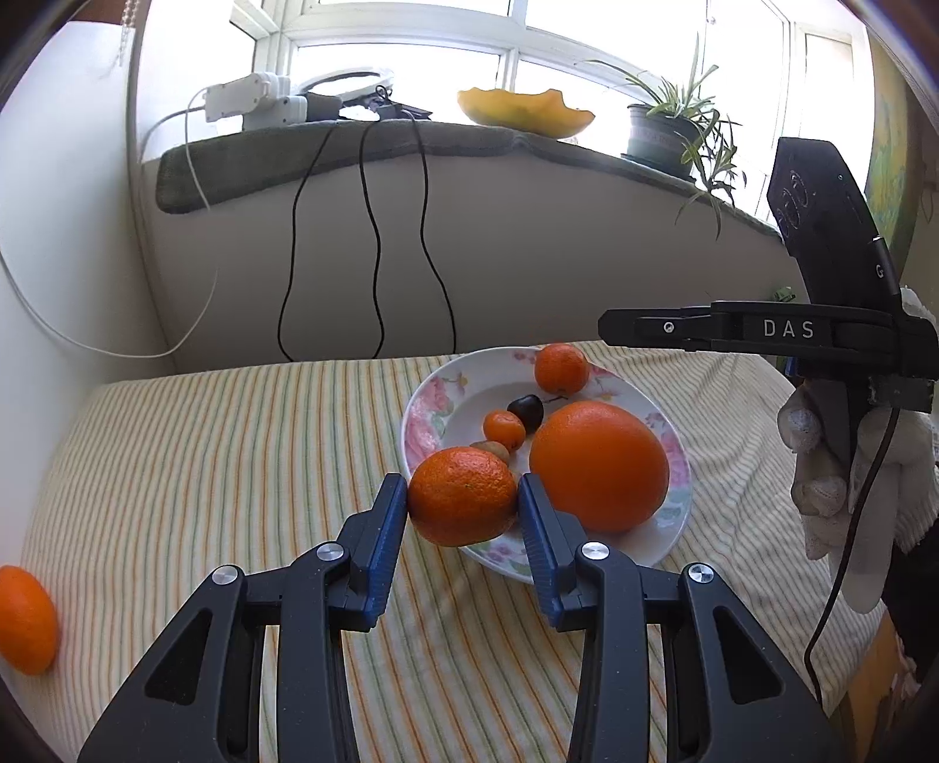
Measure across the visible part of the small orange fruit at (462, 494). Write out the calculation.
Actual span ≈ 3.3 cm
Edge pixels: (462, 446), (462, 545)
Span in pixels = 545 - 446 = 99 px
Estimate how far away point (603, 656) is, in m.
0.046
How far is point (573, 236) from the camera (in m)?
0.433
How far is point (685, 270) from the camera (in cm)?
51.4
